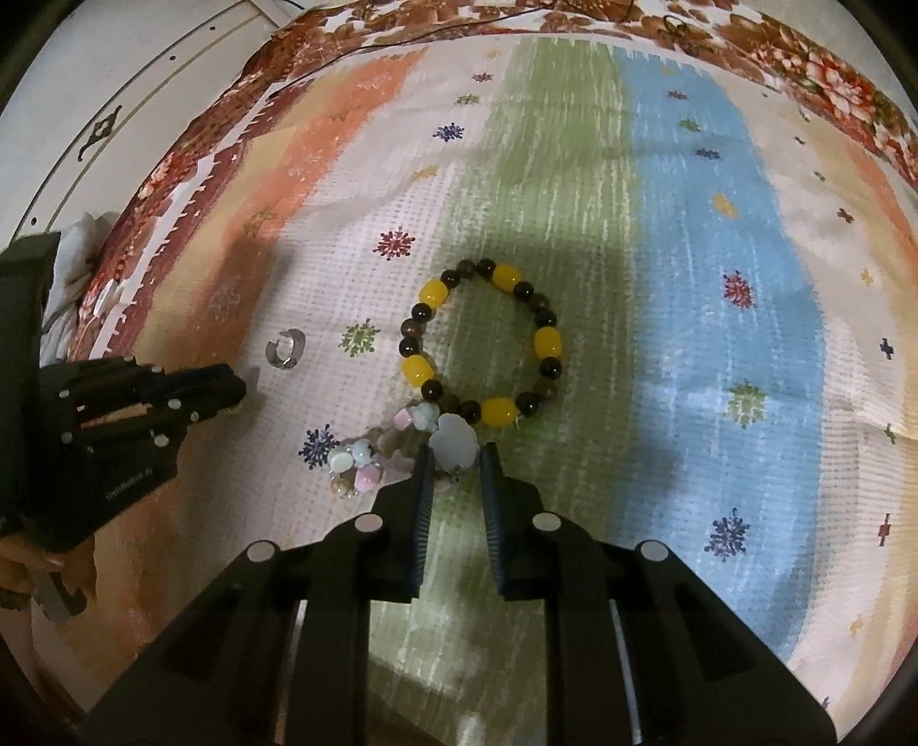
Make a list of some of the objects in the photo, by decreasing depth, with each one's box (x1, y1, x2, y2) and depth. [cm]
silver ring: [265, 328, 306, 370], 18.1 cm
yellow black bead bracelet: [399, 258, 562, 428], 14.1 cm

